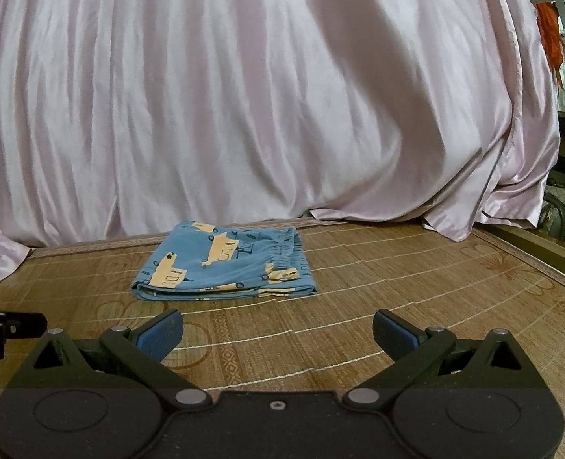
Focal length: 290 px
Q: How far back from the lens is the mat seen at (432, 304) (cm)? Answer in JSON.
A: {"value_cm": 32.1}
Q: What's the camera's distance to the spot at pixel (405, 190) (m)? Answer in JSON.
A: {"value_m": 0.530}
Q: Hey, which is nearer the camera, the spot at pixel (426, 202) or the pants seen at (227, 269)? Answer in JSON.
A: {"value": "pants seen at (227, 269)"}
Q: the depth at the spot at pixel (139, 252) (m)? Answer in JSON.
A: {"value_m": 0.459}
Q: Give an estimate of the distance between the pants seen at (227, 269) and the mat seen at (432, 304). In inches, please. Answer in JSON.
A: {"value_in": 10.2}
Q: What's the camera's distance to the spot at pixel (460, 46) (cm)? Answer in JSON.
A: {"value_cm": 42.1}
